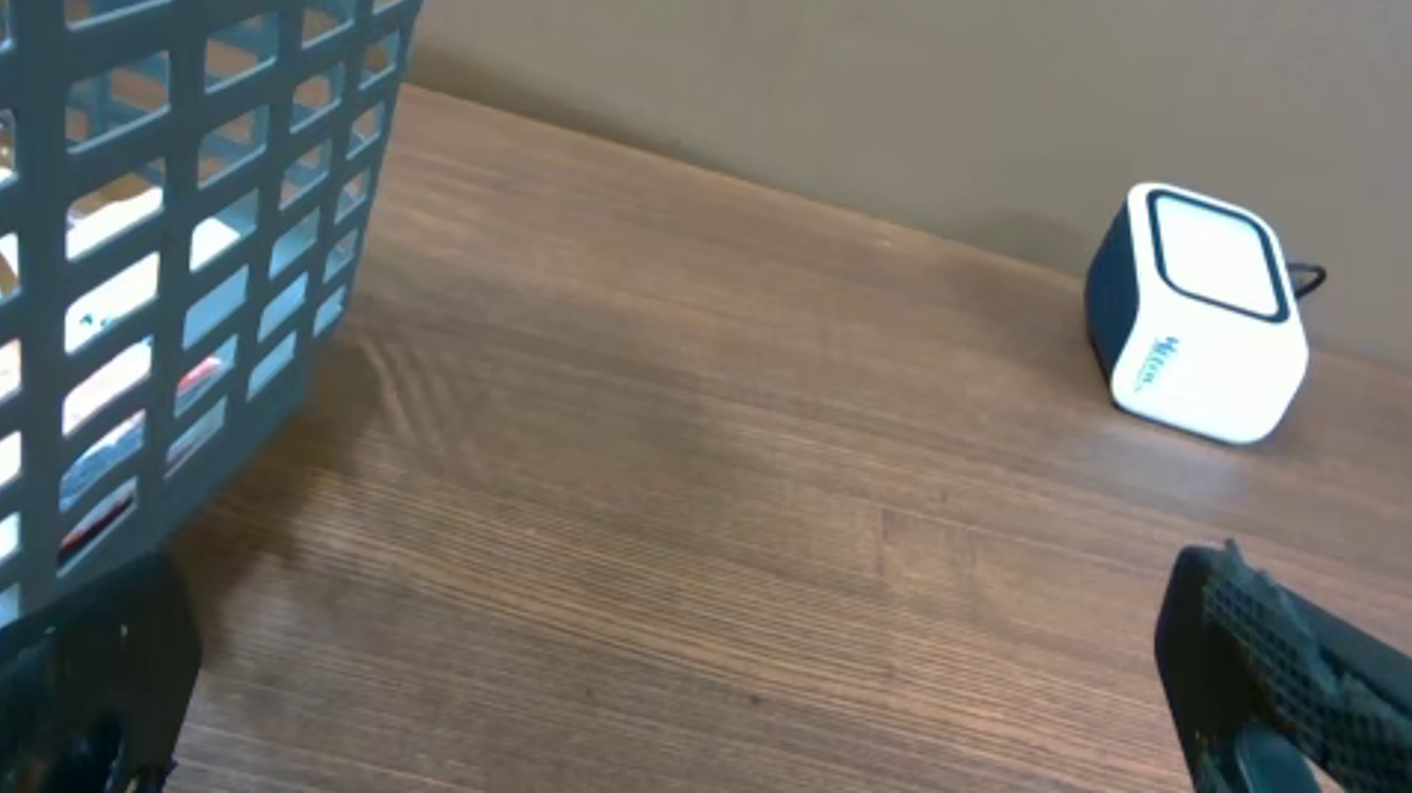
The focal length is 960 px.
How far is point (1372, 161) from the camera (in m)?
0.583
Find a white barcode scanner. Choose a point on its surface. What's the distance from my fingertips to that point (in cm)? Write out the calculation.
Where the fingertips would meet: pixel (673, 603), depth ≈ 9.5 cm
White barcode scanner: pixel (1197, 335), depth ≈ 47.6 cm
Ahead = object depth − fingertip depth = 47.6 − 9.5 = 38.1 cm
Right of the fingertips ≈ 25.7 cm
Down from the fingertips ≈ 0.2 cm
Distance = √(ahead² + right² + down²) = √(38.1² + 25.7² + 0.2²) = 46.0 cm
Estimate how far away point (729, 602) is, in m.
0.326
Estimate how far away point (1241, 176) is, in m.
0.600
